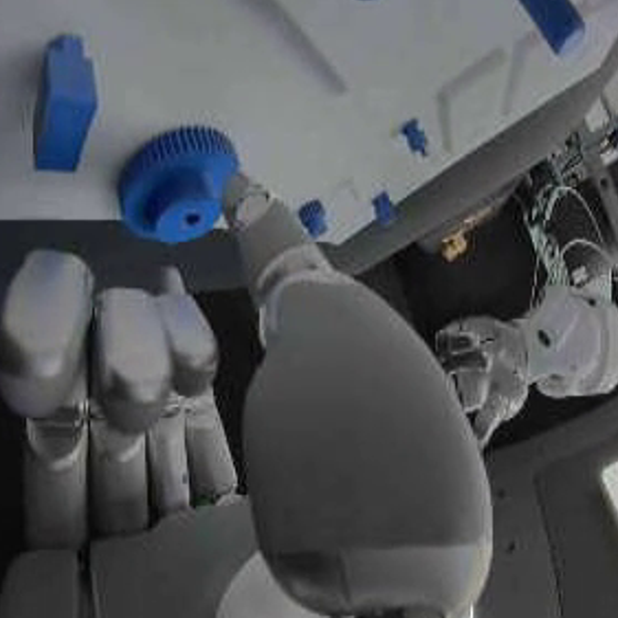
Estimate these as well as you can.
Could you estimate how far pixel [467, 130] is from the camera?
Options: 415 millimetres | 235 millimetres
235 millimetres
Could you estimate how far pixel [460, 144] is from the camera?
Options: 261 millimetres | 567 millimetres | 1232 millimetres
261 millimetres
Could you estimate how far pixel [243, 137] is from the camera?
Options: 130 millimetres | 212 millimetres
130 millimetres
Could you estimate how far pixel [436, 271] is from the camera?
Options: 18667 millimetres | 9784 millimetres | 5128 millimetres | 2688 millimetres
2688 millimetres
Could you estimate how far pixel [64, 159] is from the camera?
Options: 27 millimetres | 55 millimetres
55 millimetres
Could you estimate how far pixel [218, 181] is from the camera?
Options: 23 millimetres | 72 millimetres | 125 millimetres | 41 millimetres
125 millimetres
